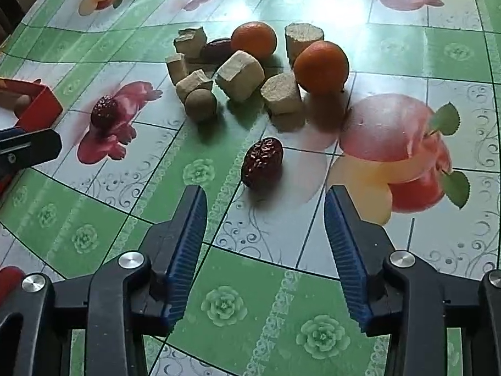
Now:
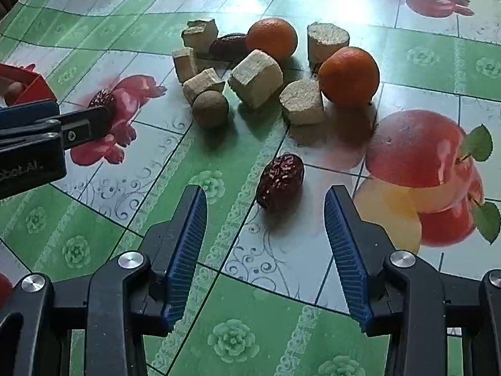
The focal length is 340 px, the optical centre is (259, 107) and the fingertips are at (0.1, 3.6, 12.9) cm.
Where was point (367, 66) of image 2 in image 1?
[337, 57]
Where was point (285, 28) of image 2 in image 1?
[265, 30]
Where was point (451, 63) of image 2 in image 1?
[420, 50]
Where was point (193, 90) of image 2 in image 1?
[184, 90]
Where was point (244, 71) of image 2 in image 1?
[228, 70]
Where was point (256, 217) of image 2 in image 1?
[242, 195]
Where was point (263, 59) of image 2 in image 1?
[245, 57]
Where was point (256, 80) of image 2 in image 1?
[239, 76]
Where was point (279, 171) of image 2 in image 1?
[259, 152]
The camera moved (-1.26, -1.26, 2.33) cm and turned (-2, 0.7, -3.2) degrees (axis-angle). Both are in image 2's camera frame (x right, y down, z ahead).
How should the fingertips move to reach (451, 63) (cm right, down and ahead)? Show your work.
In image 1: (420, 50)
Lens distortion: too large to triangulate
Depth ≈ 20.0 cm
Right of the camera ≈ 12.9 cm
Down from the camera ≈ -3.0 cm
Offset = (right, down, depth) - fingertips = (12.9, -3.0, 20.0) - (0.1, 3.6, 12.9) = (12.8, -6.6, 7.1) cm
Between the fingers? no
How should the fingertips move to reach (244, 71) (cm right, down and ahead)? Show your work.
In image 1: (228, 70)
Lens distortion: small
Corrected for the turn = (228, 70) rotated by (2, -0.7, 3.2) degrees = (226, 56)
Shift in x = 226 - 244 = -18 px
Pixels from centre = 226 - 259 = -33 px
Depth = (focal length · move right - pixels from centre · move ahead) / shift = (340 · (-1.26) - (-33) · 2.33) / (-18) = (-428.4 - (-76.89)) / (-18) = -351.51 / (-18) = 19.5 cm
Right of the camera = (x - centre x) · depth / focal length = (244 - 259) · 19.5 / 340 = -0.9 cm
Down from the camera = (y - centre y) · depth / focal length = (71 - 107) · 19.5 / 340 = -2.1 cm
Offset = (right, down, depth) - fingertips = (-0.9, -2.1, 19.5) - (0.1, 3.6, 12.9) = (-1.0, -5.7, 6.6) cm
Between the fingers? no
